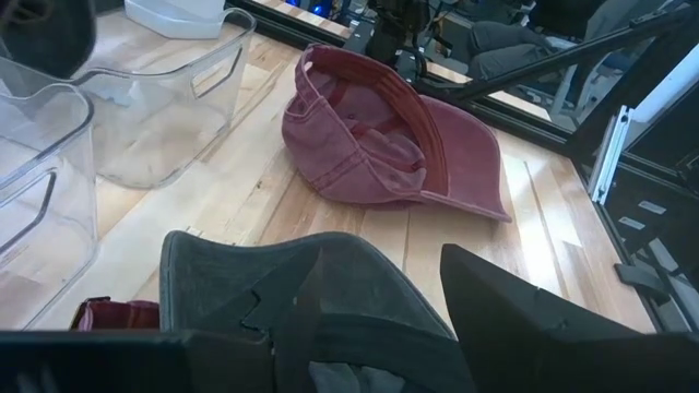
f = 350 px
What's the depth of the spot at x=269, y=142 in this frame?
Maybe 15.0 in.
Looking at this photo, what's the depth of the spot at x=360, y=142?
Around 16.8 in.
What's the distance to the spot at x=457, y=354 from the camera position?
It's roughly 8.2 in from the lens.
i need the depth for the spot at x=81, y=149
6.9 in, roughly.
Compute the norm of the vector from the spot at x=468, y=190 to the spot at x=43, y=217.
Around 14.6 in.
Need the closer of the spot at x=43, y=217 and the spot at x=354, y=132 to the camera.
The spot at x=43, y=217 is in front.
